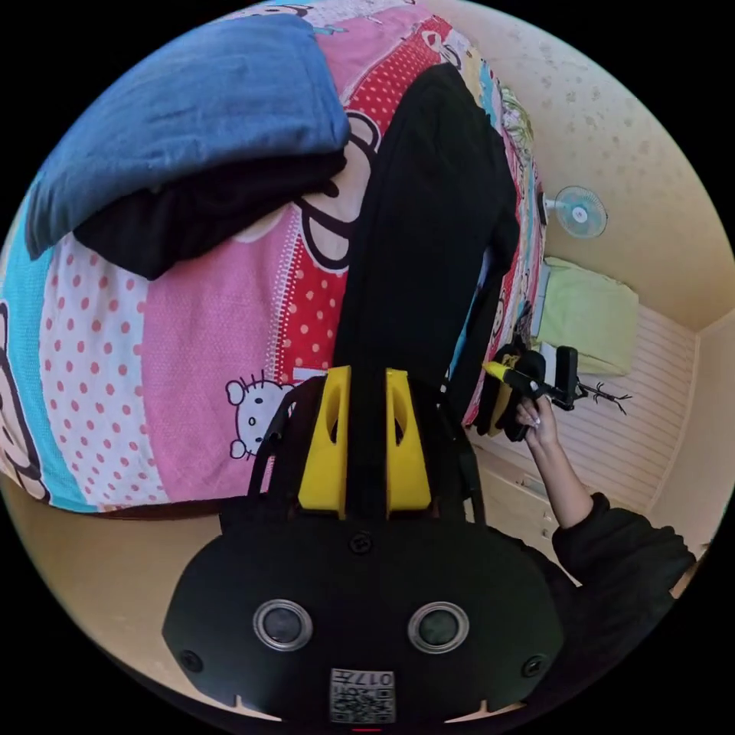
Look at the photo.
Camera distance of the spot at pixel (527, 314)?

37.7 inches.

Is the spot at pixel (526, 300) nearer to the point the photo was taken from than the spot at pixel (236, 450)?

Nope.

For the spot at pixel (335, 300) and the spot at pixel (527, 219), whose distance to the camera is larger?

The spot at pixel (527, 219).

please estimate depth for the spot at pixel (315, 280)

8.3 inches.

